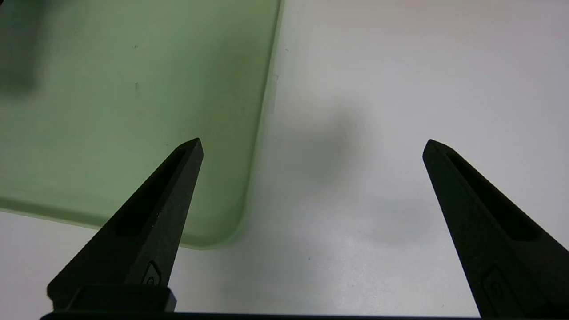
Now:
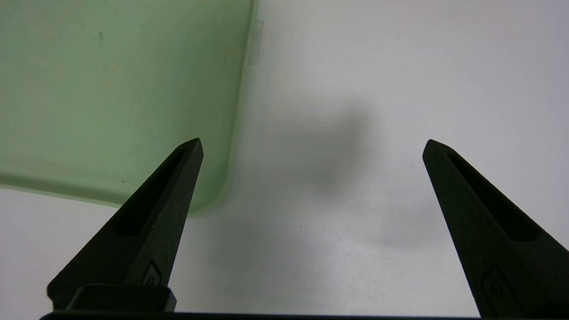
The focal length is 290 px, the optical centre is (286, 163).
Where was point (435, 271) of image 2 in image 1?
[433, 302]
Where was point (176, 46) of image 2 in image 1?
[200, 95]
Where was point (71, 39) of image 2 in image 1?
[110, 88]
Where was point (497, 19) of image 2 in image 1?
[485, 74]
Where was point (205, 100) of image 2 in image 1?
[225, 143]
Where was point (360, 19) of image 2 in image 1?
[363, 73]
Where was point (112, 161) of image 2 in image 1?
hidden
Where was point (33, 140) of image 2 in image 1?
[72, 176]
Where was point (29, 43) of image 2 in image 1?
[74, 91]
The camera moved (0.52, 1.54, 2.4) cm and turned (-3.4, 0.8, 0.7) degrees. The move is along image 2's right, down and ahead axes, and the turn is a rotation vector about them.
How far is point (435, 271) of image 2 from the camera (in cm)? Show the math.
In image 1: (433, 302)
Lens distortion: small
With the camera's turn undone = (433, 302) rotated by (3.4, -0.8, -0.7) degrees = (426, 279)
Shift in x = 426 − 435 = -9 px, too small to triangulate
Depth ≈ 19.8 cm
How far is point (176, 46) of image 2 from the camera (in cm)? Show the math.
In image 1: (200, 95)
Lens distortion: small
With the camera's turn undone = (200, 95) rotated by (3.4, -0.8, -0.7) degrees = (193, 77)
Shift in y = 77 − 46 = 31 px
Pixels from centre = 77 − 163 = -86 px
Depth = (focal length × move down − pixels from centre × move ahead) ÷ shift = (290 × 1.54 − (-86) × 2.4) ÷ 31 = (446.6 − (-206.4)) ÷ 31 = 653 ÷ 31 = 21.1 cm
